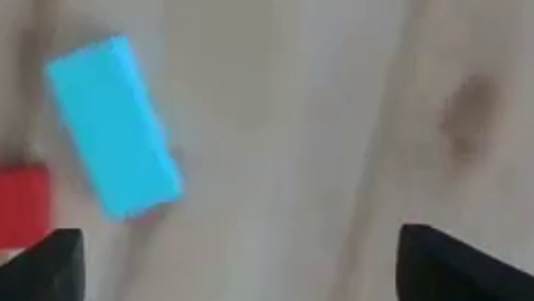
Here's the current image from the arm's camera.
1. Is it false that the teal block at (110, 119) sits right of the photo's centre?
yes
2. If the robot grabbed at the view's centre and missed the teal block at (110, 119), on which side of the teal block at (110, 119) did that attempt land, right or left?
right
